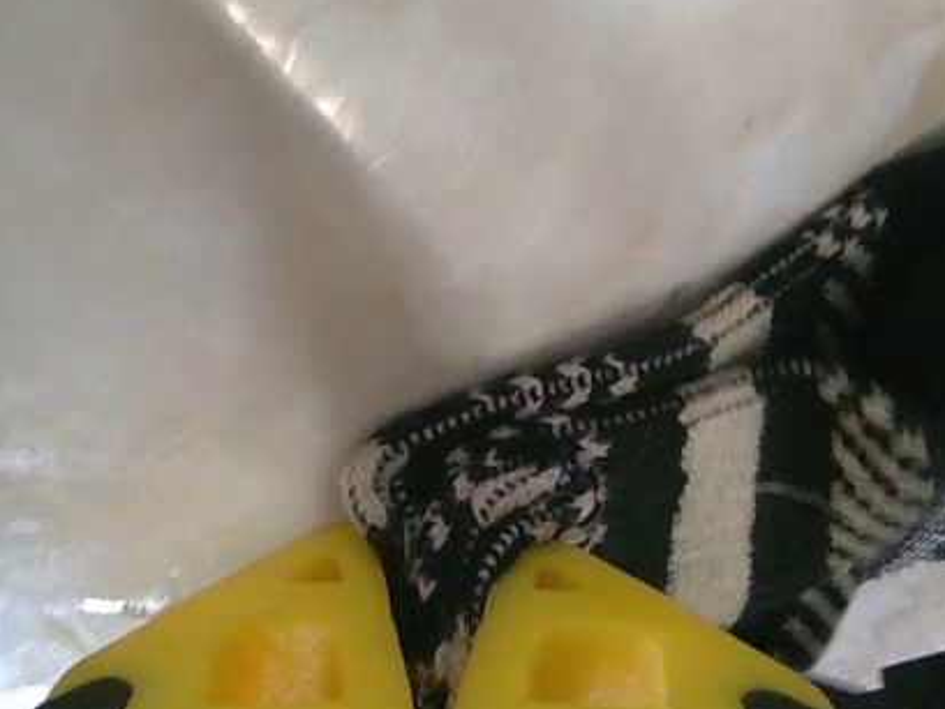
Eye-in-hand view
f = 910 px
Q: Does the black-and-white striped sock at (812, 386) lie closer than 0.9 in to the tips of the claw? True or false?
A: False.
